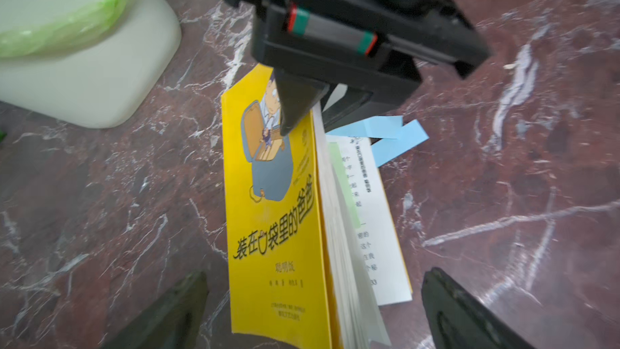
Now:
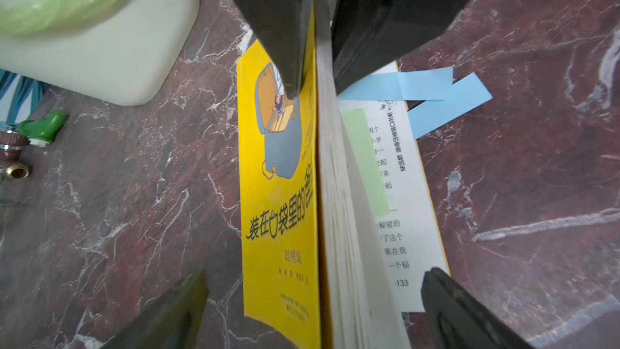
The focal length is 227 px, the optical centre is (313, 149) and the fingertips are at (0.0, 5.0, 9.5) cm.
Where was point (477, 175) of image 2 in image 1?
[423, 196]
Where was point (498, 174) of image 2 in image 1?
[437, 195]
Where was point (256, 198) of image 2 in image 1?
[244, 220]
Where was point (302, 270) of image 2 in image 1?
[295, 276]
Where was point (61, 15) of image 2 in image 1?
[50, 42]
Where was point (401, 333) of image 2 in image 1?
[379, 323]
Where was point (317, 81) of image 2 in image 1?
[315, 129]
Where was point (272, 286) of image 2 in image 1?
[262, 298]
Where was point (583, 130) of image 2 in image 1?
[486, 164]
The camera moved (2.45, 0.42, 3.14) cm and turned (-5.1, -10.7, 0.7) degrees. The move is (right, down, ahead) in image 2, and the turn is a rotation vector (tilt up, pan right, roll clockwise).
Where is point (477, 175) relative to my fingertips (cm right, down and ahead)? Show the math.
In image 1: (423, 196)
Lens distortion: small
Without the rotation = (423, 196) rotated by (5.1, 10.7, -0.7) degrees = (480, 178)
Disparity in x = 480 − 477 = 3 px, too small to triangulate
Depth ≈ 14.3 cm
Right of the camera = (x − centre x) × depth / focal length = (477 − 313) × 14.3 / 227 = 10.3 cm
Down from the camera = (y − centre y) × depth / focal length = (175 − 149) × 14.3 / 227 = 1.6 cm
From the fingertips = (right, down, depth) − fingertips = (10.3, 1.6, 14.3) − (0.0, 5.0, 9.5) = (10.3, -3.4, 4.8) cm
Is that point where the fingertips would close? no
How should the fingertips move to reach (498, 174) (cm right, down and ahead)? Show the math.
In image 1: (437, 195)
Lens distortion: small
Without the rotation = (437, 195) rotated by (5.1, 10.7, -0.7) degrees = (497, 177)
Disparity in y = 177 − 174 = 3 px, too small to triangulate
Depth ≈ 13.9 cm
Right of the camera = (x − centre x) × depth / focal length = (498 − 313) × 13.9 / 227 = 11.3 cm
Down from the camera = (y − centre y) × depth / focal length = (174 − 149) × 13.9 / 227 = 1.5 cm
From the fingertips = (right, down, depth) − fingertips = (11.3, 1.5, 13.9) − (0.0, 5.0, 9.5) = (11.3, -3.5, 4.4) cm
Is that point where the fingertips would close? no
